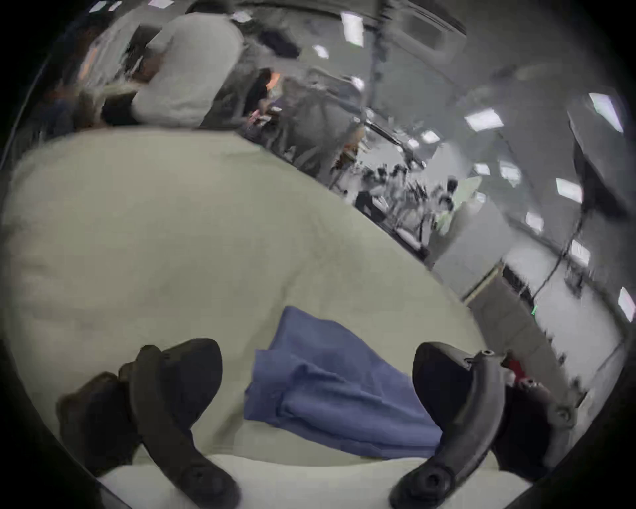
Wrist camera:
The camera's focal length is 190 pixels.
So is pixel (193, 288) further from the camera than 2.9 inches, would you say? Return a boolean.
true
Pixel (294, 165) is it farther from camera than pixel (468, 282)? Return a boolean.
false
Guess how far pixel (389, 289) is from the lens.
The z-distance from the camera to pixel (389, 289) is 18.8 inches.
